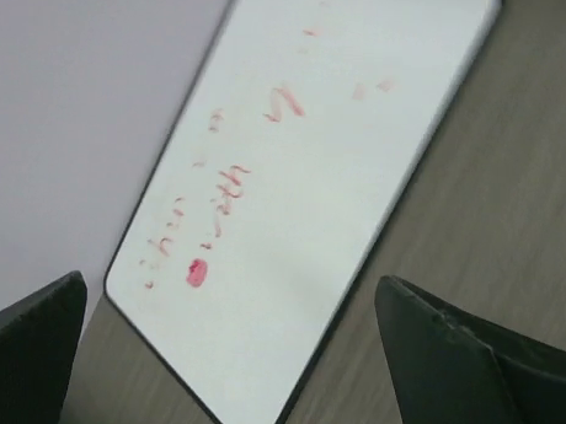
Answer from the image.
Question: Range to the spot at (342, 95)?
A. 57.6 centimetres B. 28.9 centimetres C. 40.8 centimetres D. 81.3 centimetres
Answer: C

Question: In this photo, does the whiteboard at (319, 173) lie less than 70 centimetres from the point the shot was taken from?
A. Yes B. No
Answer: A

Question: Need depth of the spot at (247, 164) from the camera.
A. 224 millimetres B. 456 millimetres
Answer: B

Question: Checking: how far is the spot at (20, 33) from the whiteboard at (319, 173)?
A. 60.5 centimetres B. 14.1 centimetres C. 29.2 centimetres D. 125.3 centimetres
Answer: C

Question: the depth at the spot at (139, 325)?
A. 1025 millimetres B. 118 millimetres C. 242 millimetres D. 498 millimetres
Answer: D

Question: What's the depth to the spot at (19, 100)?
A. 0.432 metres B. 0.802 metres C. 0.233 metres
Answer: A

